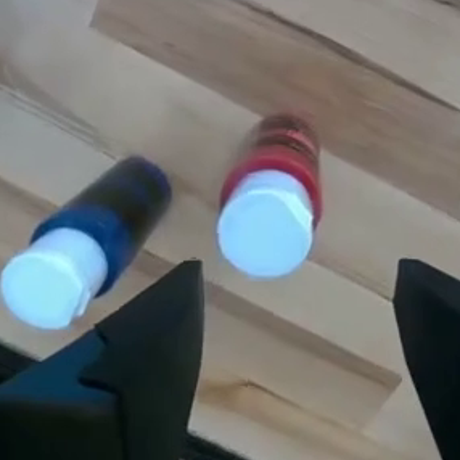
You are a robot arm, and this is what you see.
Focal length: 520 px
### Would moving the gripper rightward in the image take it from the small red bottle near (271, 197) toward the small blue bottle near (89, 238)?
no

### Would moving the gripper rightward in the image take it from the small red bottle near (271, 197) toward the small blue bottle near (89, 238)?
no

